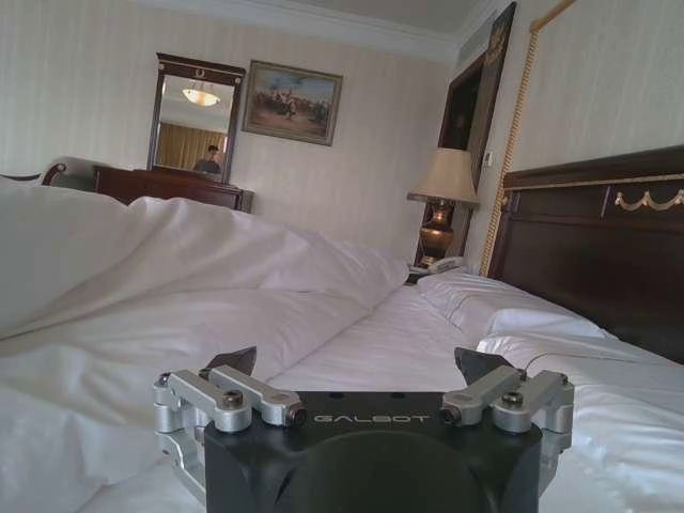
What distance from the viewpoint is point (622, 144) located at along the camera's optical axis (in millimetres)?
1363

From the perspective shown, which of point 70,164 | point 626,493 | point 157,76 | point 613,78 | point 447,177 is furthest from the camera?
point 157,76

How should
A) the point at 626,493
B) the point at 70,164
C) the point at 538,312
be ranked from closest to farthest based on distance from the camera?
the point at 626,493
the point at 538,312
the point at 70,164

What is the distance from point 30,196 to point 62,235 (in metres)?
0.05

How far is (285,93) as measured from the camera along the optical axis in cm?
360.5

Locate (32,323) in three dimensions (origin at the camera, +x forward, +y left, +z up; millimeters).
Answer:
(479, 351, -73)

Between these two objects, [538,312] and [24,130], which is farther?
[24,130]

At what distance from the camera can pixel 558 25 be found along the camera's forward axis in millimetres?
1921

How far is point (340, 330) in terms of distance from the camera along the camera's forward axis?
101.2cm

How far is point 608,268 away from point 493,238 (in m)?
0.87

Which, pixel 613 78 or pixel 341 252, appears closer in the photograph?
pixel 341 252

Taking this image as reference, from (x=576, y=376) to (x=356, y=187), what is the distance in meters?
3.16

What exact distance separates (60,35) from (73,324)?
13.358 ft

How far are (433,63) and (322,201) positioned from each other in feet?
5.05

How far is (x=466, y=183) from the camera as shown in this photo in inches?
95.31

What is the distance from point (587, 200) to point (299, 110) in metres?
2.73

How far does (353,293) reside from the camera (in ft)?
3.51

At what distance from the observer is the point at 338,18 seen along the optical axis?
139.44 inches

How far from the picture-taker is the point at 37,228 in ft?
1.46

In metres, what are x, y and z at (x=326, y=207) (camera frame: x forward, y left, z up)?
(3.765, 0.092, 0.468)

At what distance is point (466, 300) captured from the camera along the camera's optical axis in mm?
1381

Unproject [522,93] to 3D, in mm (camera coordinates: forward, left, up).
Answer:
(2168, -966, 870)

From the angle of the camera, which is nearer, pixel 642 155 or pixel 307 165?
pixel 642 155
